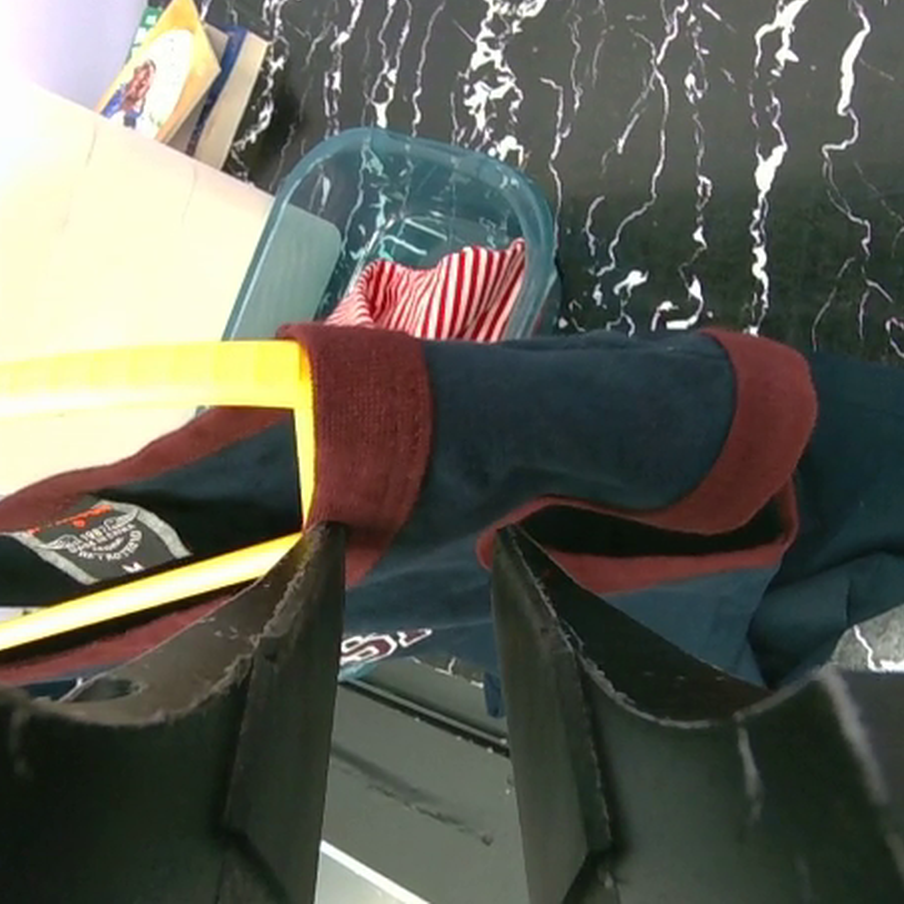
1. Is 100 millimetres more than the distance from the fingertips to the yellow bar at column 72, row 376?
yes
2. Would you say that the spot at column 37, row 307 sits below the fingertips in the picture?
no
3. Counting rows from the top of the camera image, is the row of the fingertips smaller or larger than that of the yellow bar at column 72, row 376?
larger
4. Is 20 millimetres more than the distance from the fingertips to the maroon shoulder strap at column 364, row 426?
no
